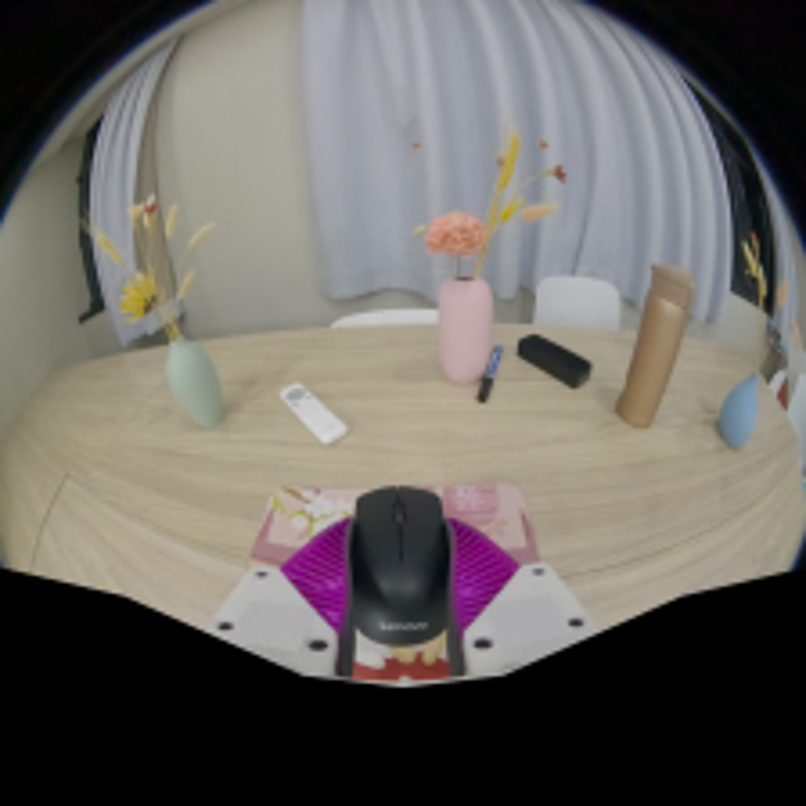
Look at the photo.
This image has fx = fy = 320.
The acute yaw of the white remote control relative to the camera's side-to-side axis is 49°.
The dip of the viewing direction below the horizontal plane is 37°.
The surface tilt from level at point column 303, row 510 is 1°.
